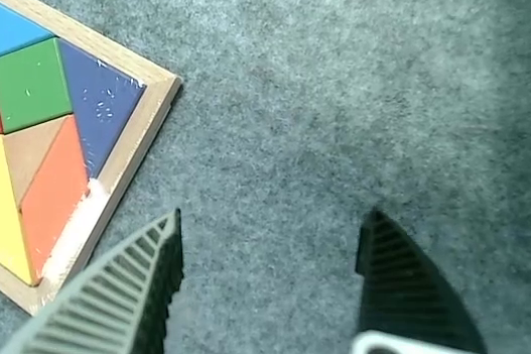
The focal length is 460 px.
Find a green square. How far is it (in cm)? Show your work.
Position in the image: (29, 80)
Edges: (22, 49), (38, 123)
Span in pixels = sqrt((38 - 22)^2 + (123 - 49)^2) = 76 px
True span: about 3.7 cm
Distance from the camera = focal length * true span / span in pixels = 460 * 3.7 / 76 = 22.4 cm
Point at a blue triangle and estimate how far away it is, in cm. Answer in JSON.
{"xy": [9, 32], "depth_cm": 22.4}
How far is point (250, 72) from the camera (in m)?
0.201
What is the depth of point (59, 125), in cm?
21.4
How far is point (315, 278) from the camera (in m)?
0.184
